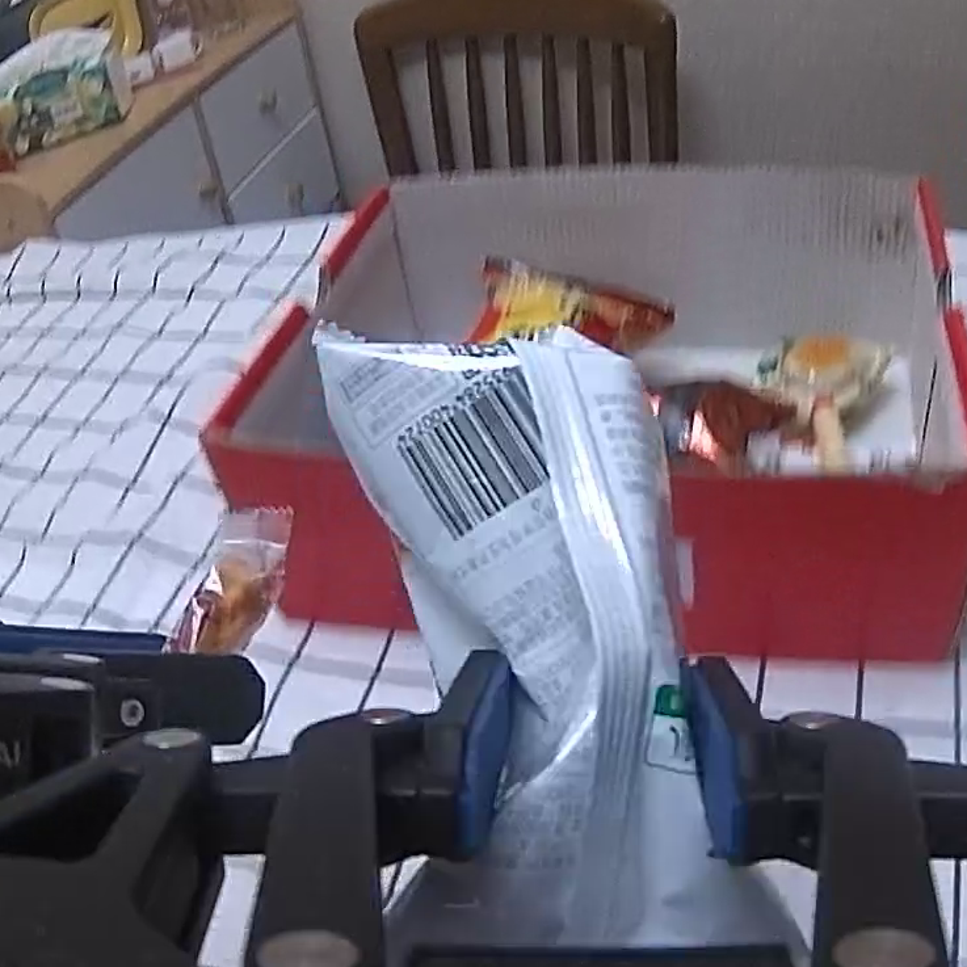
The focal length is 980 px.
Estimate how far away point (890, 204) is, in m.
0.450
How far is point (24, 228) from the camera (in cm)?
75.0
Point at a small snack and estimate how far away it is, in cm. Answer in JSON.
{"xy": [545, 297], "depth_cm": 46.1}
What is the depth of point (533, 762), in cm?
12.8
